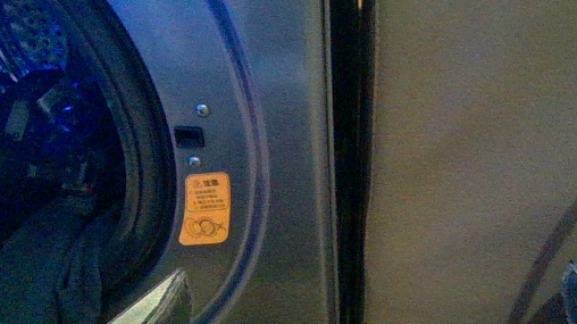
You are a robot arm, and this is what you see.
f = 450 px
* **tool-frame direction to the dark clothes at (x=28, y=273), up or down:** down
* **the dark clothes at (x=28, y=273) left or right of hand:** left
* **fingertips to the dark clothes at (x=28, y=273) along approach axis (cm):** 19
